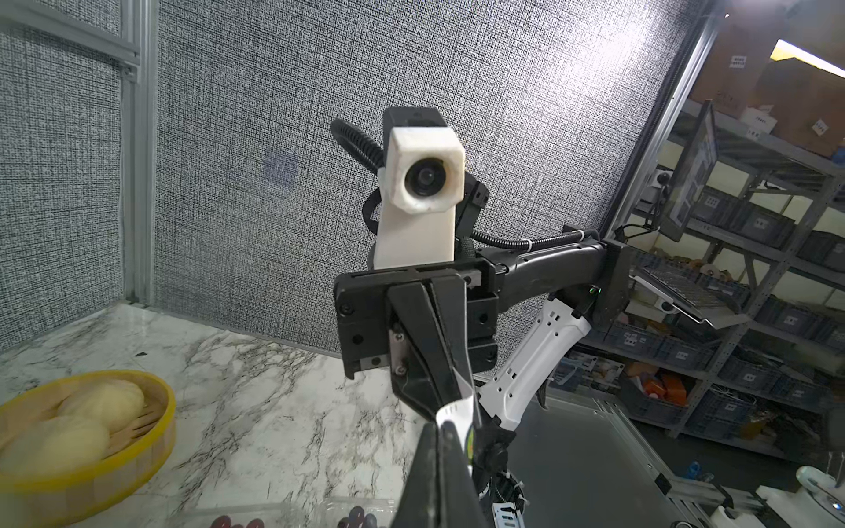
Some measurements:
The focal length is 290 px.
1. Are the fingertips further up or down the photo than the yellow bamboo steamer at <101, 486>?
up
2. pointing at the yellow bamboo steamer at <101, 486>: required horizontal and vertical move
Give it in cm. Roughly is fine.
left: 35cm, then down: 25cm
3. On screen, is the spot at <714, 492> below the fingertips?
yes
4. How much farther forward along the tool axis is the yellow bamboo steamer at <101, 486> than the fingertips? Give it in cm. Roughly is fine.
12cm
